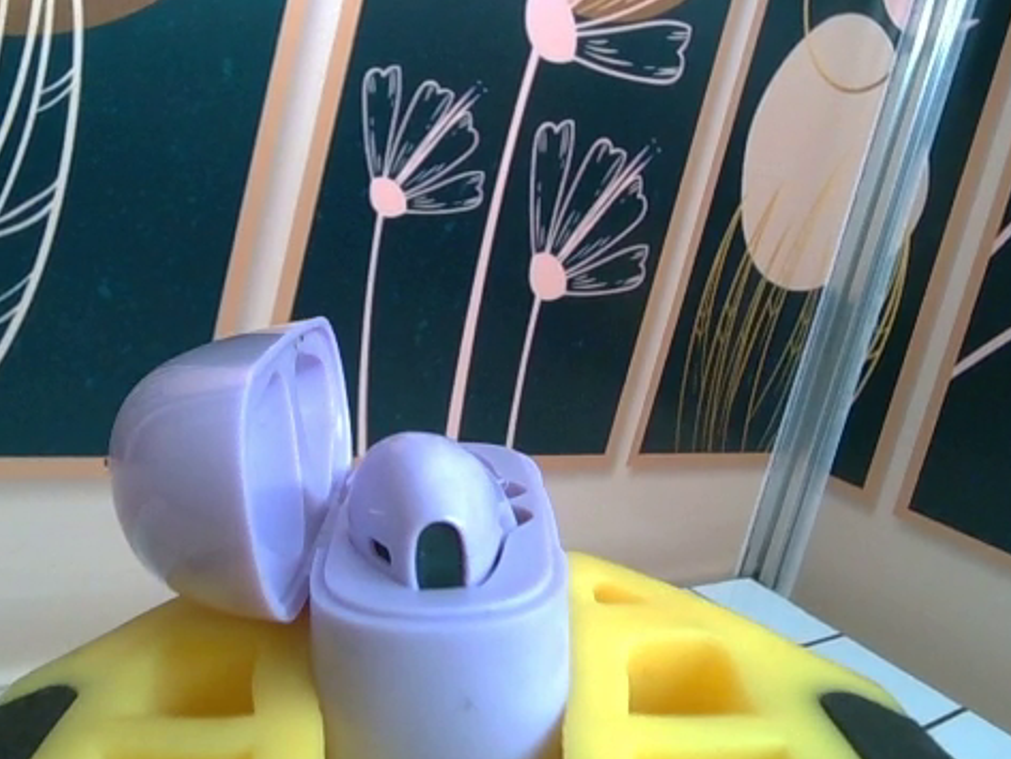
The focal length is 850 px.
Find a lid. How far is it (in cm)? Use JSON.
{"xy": [229, 454], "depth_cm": 6.3}
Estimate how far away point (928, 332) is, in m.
0.77
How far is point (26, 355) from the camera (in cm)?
40.9
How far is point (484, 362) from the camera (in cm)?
58.4
